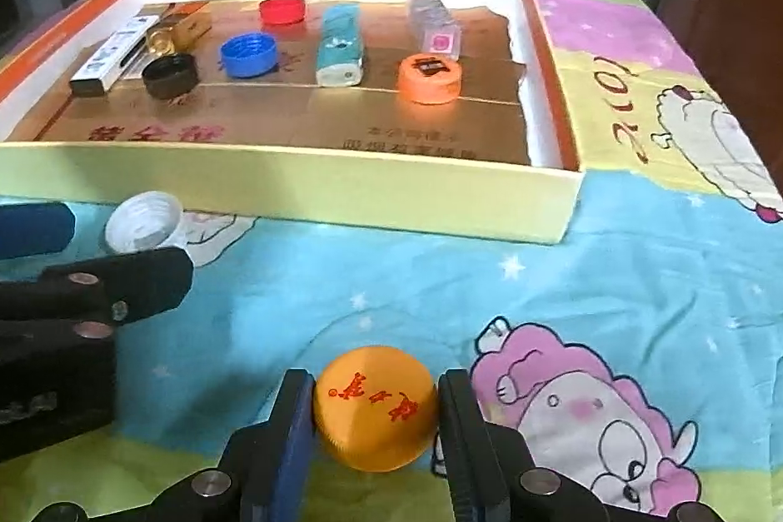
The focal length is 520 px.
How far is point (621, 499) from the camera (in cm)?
11.6
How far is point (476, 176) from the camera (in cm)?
15.8
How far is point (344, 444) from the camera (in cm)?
10.7
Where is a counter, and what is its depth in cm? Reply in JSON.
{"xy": [682, 265], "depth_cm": 17.1}
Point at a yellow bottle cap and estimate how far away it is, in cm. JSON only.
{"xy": [376, 419], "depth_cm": 10.8}
